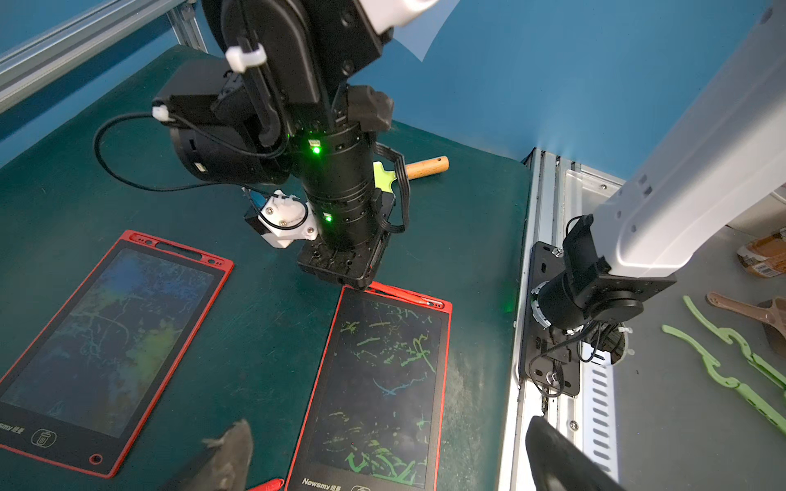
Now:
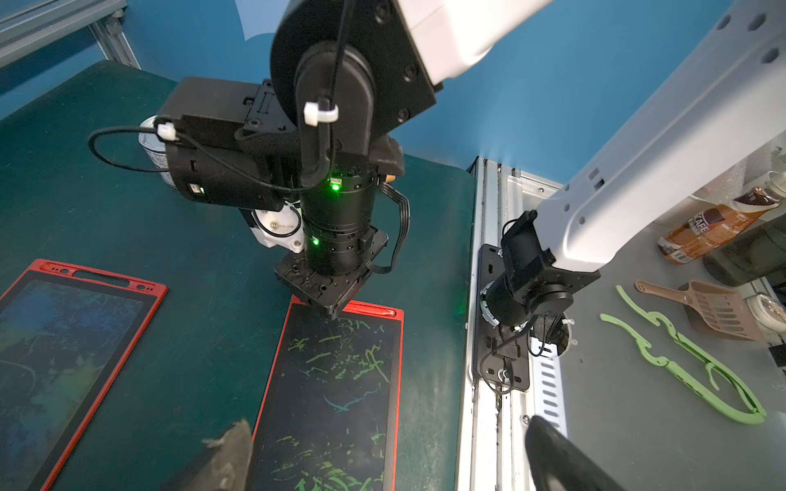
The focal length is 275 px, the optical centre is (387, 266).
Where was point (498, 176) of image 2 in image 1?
[556, 170]
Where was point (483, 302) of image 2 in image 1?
[534, 302]
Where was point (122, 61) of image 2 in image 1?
[193, 46]
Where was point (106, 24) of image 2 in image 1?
[181, 10]
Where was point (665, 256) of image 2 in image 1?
[745, 268]
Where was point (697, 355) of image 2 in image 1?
[775, 380]
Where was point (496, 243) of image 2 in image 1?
[551, 241]
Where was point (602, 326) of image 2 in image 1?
[664, 338]
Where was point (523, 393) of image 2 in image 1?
[572, 398]
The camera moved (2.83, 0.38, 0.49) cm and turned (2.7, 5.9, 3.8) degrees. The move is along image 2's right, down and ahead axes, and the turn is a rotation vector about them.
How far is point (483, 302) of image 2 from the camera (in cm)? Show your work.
In image 1: (534, 302)
Lens distortion: small
Without the rotation = (534, 302) rotated by (-2.7, -5.9, -3.8) degrees = (503, 305)
Parallax in x = 503 - 483 = 20 px
Pixels from centre = 503 - 387 = 116 px
Depth = (focal length * move right - pixels from centre * move ahead) / parallax = (275 * 2.83 - 116 * 0.49) / 20 = (778.25 - 56.84) / 20 = 721.41 / 20 = 36.1 cm
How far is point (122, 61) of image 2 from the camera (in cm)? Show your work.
In image 1: (193, 46)
Lens distortion: small, but non-square pixels can throw off triangulation
Depth: about 50.1 cm
